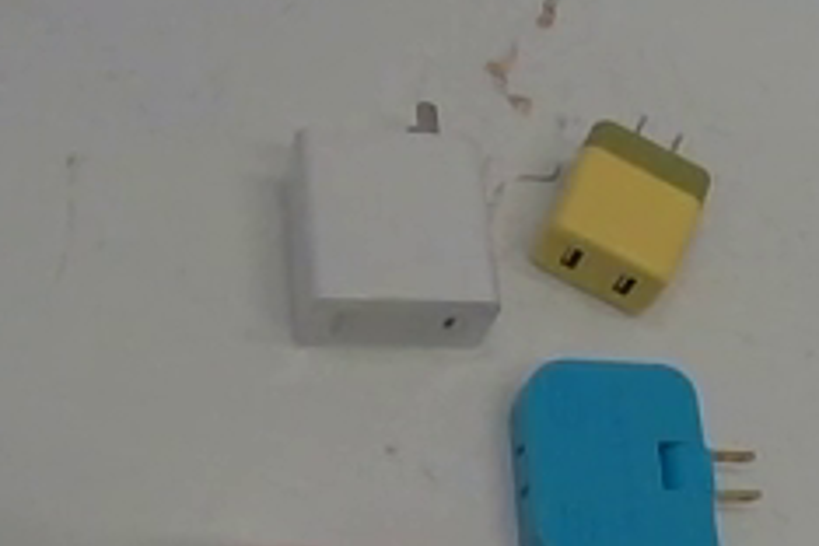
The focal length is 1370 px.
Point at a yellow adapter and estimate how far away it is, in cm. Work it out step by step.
Location: (628, 215)
Edge pixels: (586, 292), (658, 148)
Size in the image = √((658 − 586)² + (292 − 148)²) = 161 px
Real size ≈ 4.9 cm
Depth = focal length × real size ÷ size in the image = 1370 × 4.9 ÷ 161 = 41.7 cm
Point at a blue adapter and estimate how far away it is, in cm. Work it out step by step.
Location: (610, 470)
Edge pixels: (512, 474), (712, 474)
Size in the image = 712 − 512 = 200 px
Real size ≈ 5.8 cm
Depth = focal length × real size ÷ size in the image = 1370 × 5.8 ÷ 200 = 39.7 cm
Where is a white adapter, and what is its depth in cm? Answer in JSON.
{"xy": [393, 236], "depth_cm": 38.0}
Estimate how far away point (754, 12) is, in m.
0.488
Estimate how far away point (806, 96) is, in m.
0.479
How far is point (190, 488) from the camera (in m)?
0.361
